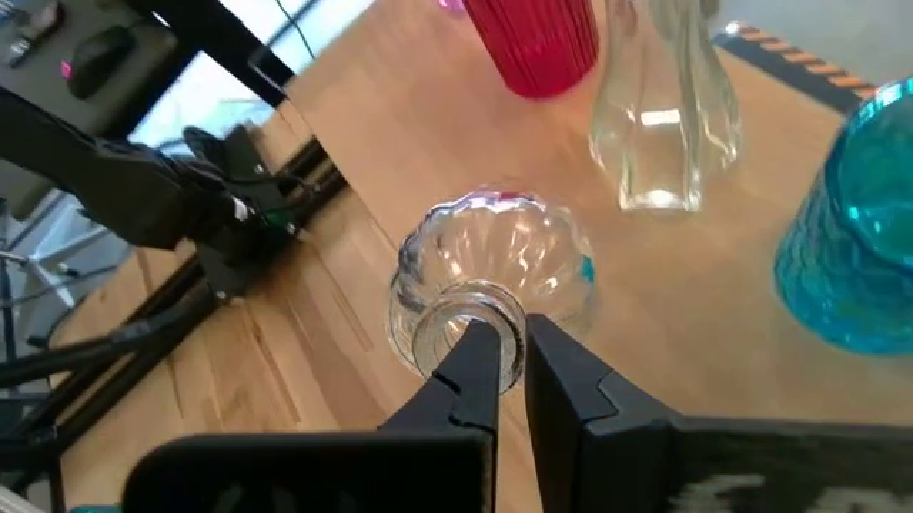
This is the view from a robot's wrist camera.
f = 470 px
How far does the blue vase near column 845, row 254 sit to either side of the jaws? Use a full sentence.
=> The left/right gap between the gripper fingers and the blue vase measures 94 millimeters right.
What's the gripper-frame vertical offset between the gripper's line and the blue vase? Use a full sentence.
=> Relative to where the jaws point in the wrist view, the blue vase is 12 millimeters up.
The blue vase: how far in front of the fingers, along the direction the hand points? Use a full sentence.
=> In the gripper's forward direction, the gap from the tips to the blue vase measures 23 millimeters.
